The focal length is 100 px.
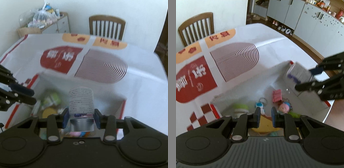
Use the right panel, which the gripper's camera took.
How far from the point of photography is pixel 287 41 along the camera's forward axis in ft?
1.844

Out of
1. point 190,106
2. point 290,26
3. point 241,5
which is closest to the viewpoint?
point 190,106

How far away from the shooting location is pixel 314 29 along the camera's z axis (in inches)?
60.02

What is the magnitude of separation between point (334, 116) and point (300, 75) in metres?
1.468

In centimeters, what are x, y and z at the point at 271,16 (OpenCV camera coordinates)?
(27.5, -186.1, 219.7)

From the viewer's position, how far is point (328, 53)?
154.5cm

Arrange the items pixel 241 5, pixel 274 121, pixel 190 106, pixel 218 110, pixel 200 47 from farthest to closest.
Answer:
pixel 241 5, pixel 200 47, pixel 190 106, pixel 218 110, pixel 274 121

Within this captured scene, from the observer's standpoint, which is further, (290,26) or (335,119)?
(290,26)

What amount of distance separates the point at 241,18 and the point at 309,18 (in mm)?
1360

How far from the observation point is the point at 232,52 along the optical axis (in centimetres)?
44.6

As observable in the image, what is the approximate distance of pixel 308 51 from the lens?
184.2 centimetres

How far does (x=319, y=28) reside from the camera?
4.674ft

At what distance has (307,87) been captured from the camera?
16.3 centimetres

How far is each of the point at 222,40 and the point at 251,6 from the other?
2875 millimetres

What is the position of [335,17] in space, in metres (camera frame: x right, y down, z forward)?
(1.339, -1.238, 1.027)

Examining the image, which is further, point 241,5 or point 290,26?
point 290,26

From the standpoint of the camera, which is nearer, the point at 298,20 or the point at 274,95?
the point at 274,95

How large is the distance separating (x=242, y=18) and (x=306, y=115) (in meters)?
1.471

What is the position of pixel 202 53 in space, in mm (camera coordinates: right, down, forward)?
(-306, -160, 428)

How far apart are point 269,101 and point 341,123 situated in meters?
1.537

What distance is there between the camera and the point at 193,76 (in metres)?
0.345

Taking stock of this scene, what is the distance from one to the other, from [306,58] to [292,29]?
77.22 inches

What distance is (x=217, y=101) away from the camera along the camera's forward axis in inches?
8.87
